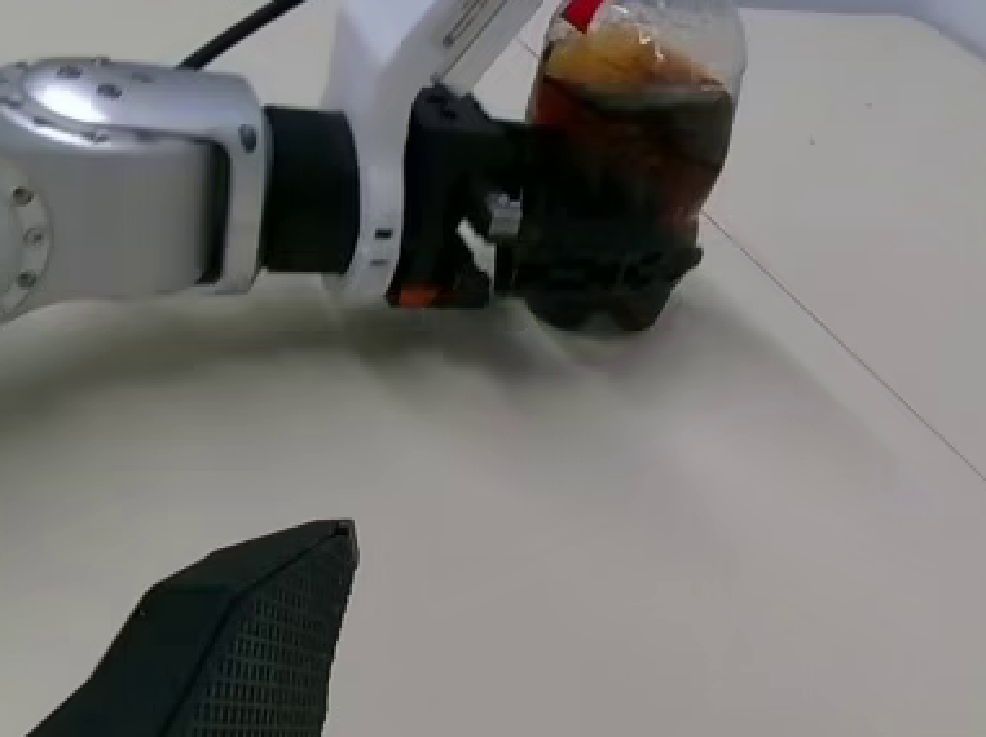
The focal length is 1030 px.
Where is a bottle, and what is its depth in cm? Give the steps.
Position in the image: (645, 47)
Edges: (539, 69), (734, 109)
Span in pixels = sqrt((734 - 539)^2 + (109 - 69)^2) = 199 px
Real span ≈ 6.6 cm
Distance from the camera = focal length * real span / span in pixels = 1030 * 6.6 / 199 = 34.2 cm
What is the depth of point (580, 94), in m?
0.310
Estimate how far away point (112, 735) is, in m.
0.062
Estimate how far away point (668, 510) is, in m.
0.305
